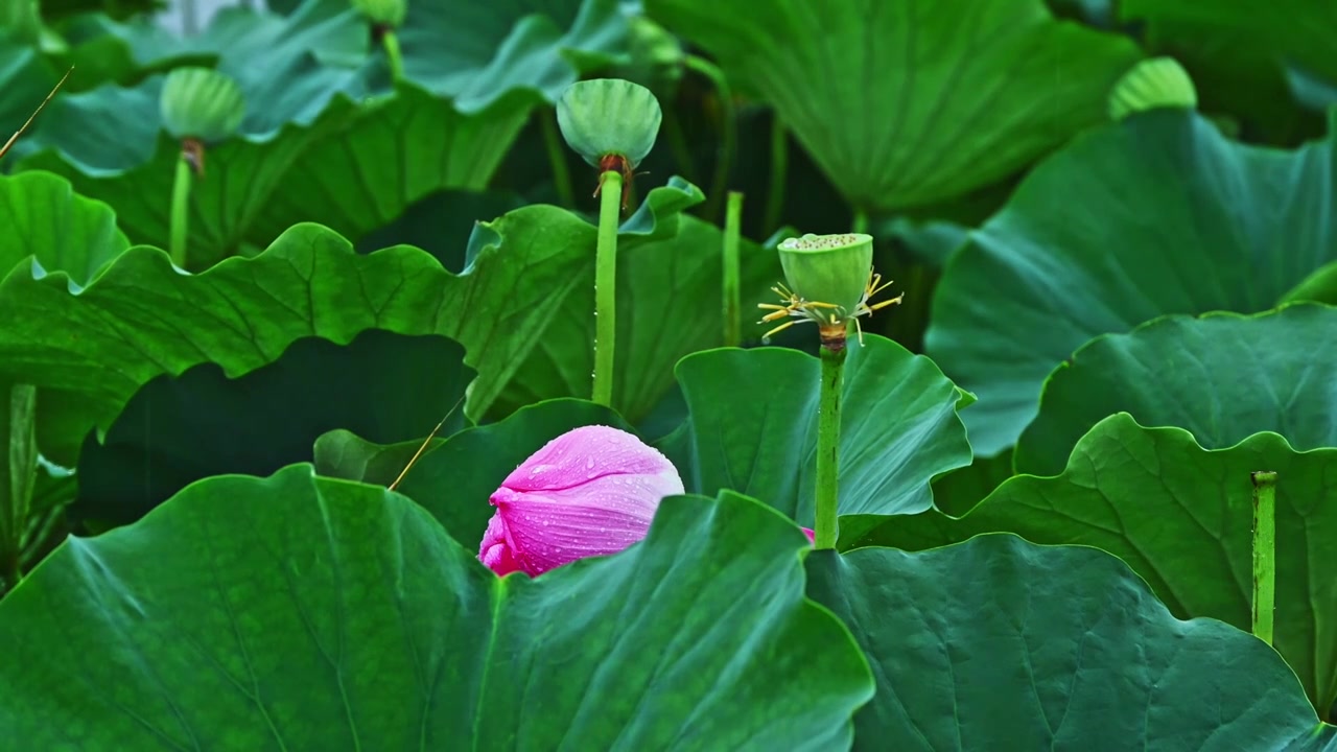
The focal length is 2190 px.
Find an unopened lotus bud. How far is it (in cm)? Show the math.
Pixel: (576, 500)
Endpoints: (478, 551), (666, 457)
Apparent span = sqrt((666 - 478)**2 + (551 - 457)**2) = 210 px
Actual span ~ 12.4 cm
Depth = focal length * actual span / apparent span = 2190 * 12.4 / 210 = 129.3 cm
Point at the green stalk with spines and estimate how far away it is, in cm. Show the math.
Pixel: (606, 285)
Endpoints: (603, 403), (611, 170)
Apparent span = sqrt((611 - 603)**2 + (403 - 170)**2) = 233 px
Actual span ~ 15.1 cm
Depth = focal length * actual span / apparent span = 2190 * 15.1 / 233 = 141.9 cm
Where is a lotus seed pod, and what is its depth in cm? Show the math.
Pixel: (609, 119)
Endpoints: (558, 111), (658, 128)
Apparent span = sqrt((658 - 558)**2 + (128 - 111)**2) = 101 px
Actual span ~ 6.3 cm
Depth = focal length * actual span / apparent span = 2190 * 6.3 / 101 = 136.6 cm
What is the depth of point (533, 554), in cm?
128.2
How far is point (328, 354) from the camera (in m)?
1.46
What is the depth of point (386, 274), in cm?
144.9
